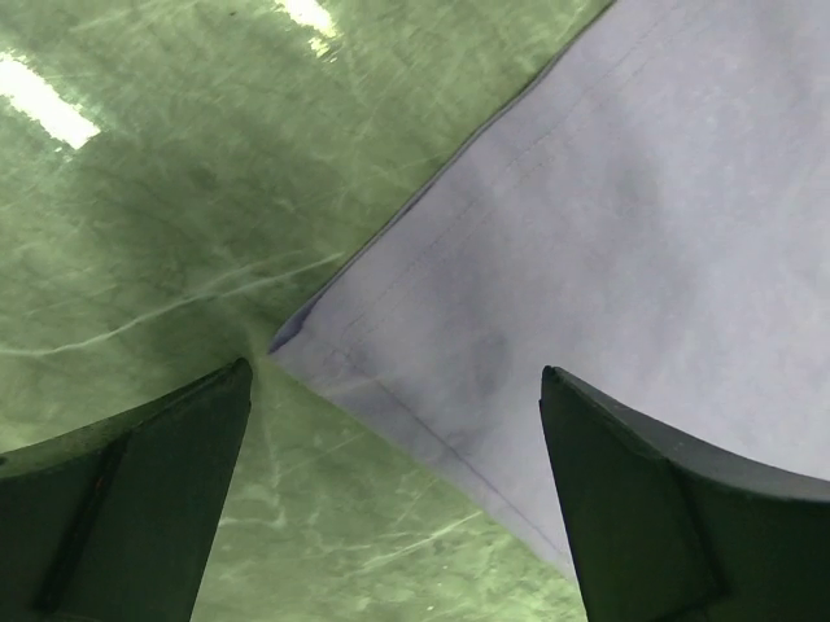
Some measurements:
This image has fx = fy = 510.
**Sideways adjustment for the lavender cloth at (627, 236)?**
Right 7.8 cm.

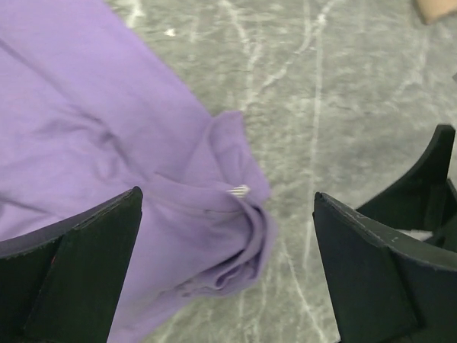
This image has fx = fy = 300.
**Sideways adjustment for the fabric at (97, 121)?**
Left 13.8 cm.

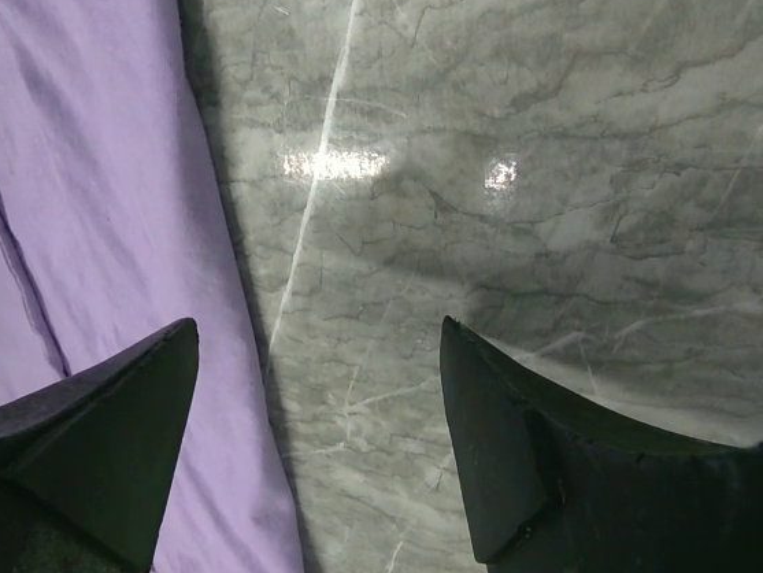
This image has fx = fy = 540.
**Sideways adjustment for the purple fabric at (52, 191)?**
Left 11.5 cm.

